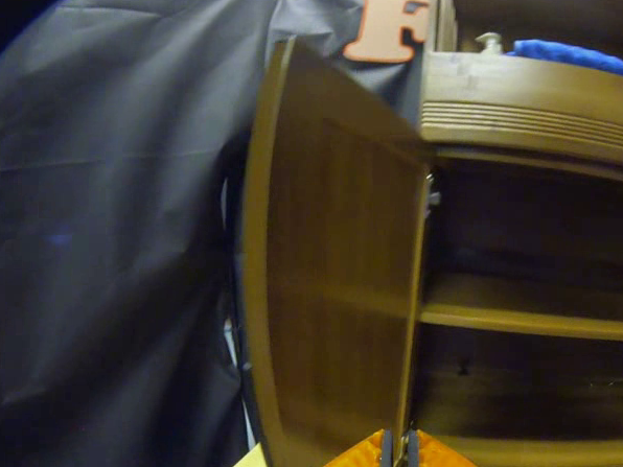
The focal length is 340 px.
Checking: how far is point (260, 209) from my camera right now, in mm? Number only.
141
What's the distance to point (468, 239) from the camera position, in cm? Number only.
60.7
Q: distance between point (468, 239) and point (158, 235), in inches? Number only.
22.9
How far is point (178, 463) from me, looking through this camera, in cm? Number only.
55.0
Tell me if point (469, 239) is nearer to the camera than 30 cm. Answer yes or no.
no
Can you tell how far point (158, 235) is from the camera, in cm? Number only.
54.7
